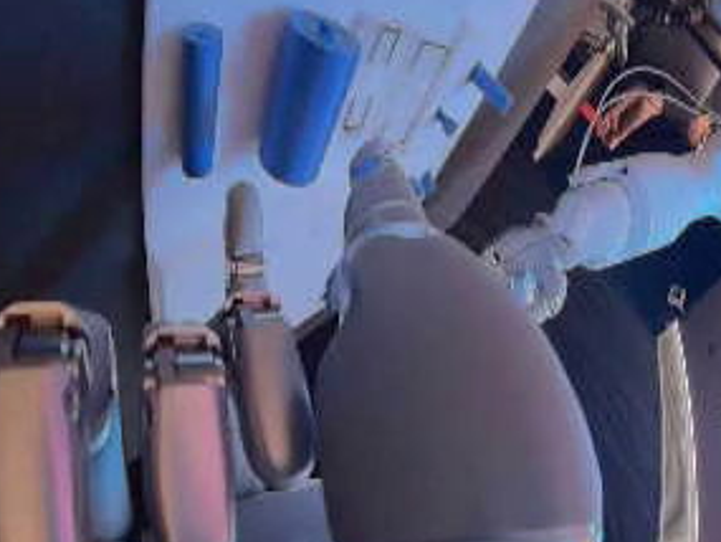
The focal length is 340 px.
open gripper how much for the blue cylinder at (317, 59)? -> ~1.2 inches.
